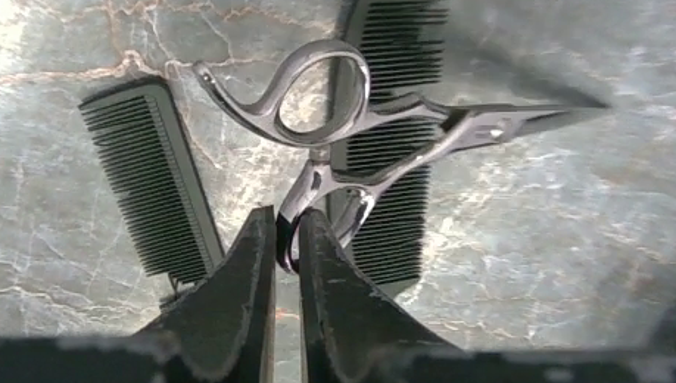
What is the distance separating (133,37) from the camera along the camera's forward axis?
0.177 meters

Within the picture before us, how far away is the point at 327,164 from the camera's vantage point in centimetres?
20.8

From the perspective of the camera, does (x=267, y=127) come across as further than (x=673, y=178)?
No

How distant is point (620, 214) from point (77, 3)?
210mm

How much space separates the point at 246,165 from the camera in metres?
0.206

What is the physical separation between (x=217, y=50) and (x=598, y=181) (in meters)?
0.150

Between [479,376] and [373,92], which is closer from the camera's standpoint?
[479,376]

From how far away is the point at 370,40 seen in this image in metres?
0.193

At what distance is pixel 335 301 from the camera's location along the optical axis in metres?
0.092

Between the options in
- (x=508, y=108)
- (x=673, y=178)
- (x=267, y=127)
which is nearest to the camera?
(x=267, y=127)

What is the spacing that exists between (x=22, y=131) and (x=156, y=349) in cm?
17.3

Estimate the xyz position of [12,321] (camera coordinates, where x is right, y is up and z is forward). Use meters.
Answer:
(-0.112, -0.045, 0.216)

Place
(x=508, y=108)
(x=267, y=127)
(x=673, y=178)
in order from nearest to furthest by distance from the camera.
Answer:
(x=267, y=127) < (x=508, y=108) < (x=673, y=178)

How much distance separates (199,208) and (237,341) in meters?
0.136

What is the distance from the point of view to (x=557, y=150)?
9.15 inches

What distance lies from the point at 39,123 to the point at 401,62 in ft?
0.366

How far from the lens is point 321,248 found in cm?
11.5

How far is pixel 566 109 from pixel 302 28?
0.324 feet

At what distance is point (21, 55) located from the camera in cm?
17.2

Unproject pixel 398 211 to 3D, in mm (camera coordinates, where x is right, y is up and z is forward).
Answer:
(21, -7, 226)

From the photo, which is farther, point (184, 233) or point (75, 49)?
point (184, 233)

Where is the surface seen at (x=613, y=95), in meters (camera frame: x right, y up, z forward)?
(0.095, 0.034, 0.226)

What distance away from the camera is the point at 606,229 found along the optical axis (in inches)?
10.12
